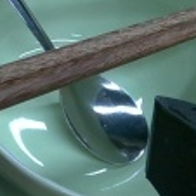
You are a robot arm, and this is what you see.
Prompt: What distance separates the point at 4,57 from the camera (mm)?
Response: About 179 mm

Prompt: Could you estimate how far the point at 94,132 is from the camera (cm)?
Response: About 16.6 cm

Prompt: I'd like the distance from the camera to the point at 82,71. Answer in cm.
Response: About 13.2 cm

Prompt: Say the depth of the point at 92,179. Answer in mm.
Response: About 169 mm

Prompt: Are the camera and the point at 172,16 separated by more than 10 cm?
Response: Yep

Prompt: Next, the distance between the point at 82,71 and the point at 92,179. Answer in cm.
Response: About 5.8 cm

